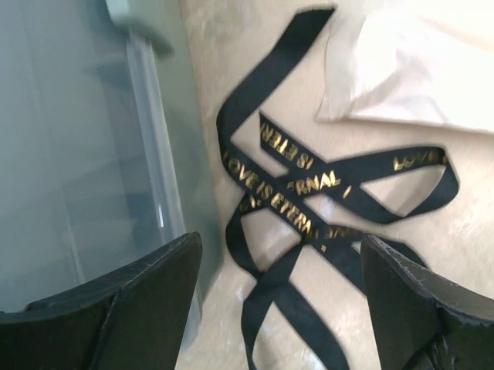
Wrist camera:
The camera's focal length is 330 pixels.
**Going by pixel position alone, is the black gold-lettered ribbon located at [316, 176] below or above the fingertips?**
Above.

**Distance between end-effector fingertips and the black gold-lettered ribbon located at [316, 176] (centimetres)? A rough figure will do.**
Roughly 14cm.

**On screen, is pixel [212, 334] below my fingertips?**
Yes.

